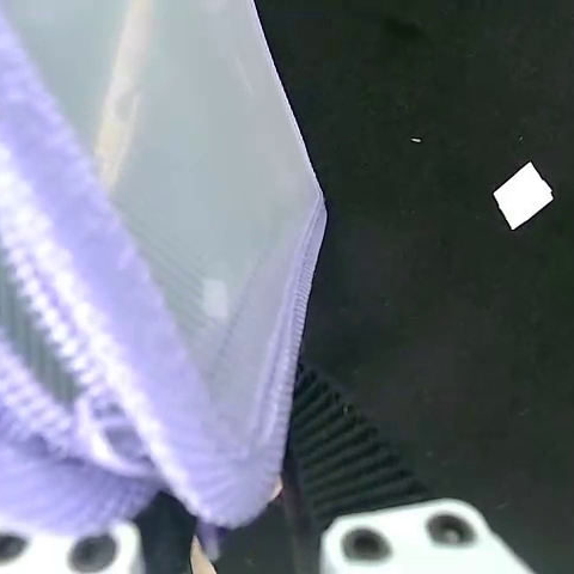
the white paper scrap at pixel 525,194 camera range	25.8 centimetres
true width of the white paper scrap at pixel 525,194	2.3 centimetres
